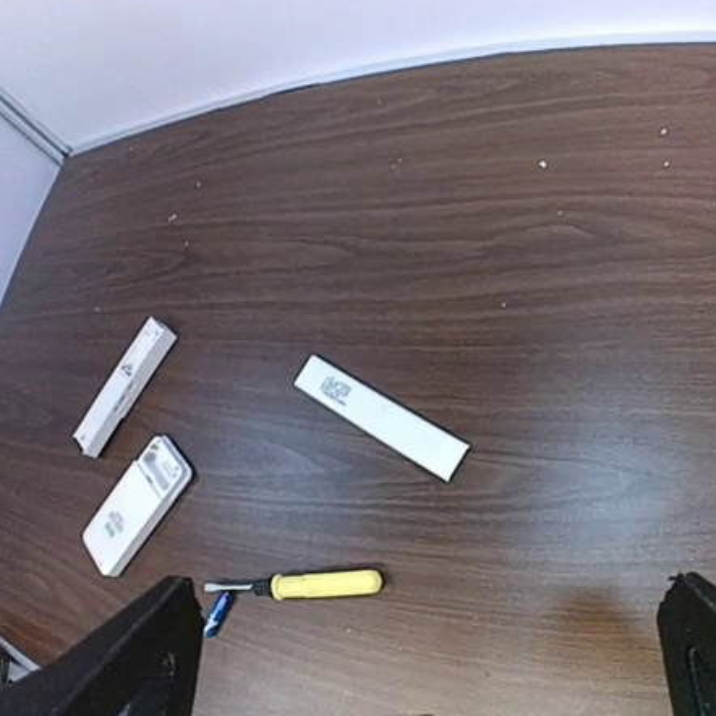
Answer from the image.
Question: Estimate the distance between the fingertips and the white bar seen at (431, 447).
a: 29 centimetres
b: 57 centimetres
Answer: a

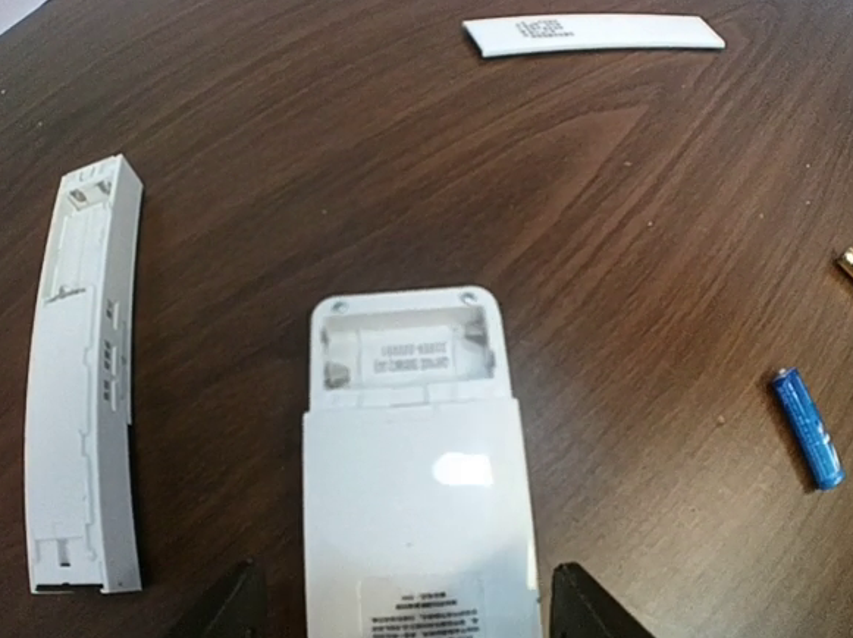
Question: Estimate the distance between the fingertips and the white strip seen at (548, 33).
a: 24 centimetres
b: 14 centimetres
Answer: a

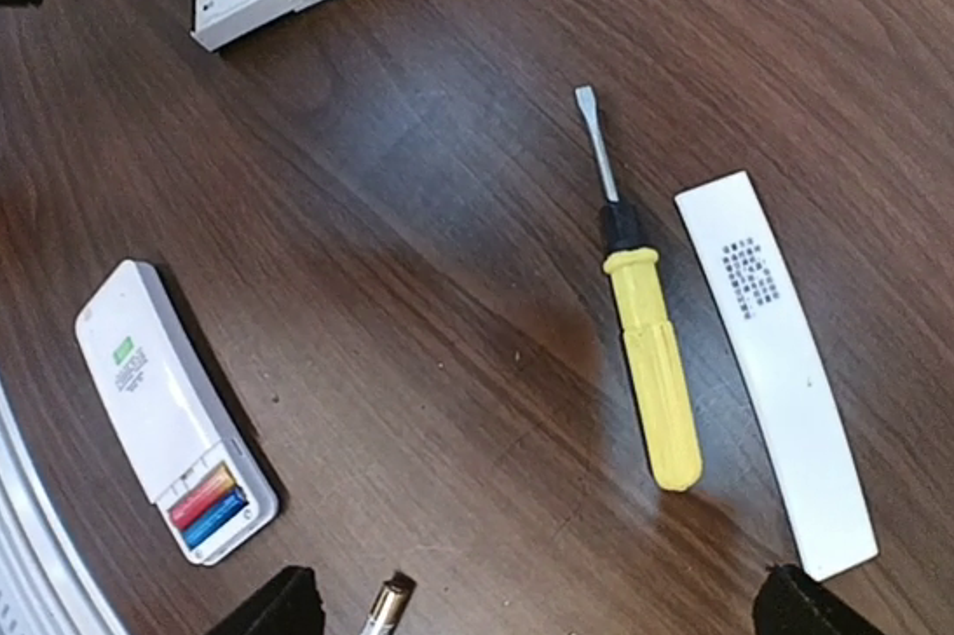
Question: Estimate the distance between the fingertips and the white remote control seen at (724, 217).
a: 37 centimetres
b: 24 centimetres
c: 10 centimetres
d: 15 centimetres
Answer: d

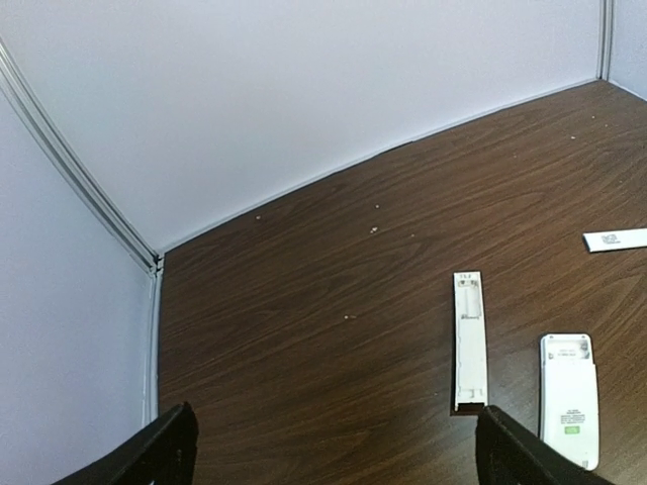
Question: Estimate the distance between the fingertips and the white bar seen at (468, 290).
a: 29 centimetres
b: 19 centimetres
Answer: a

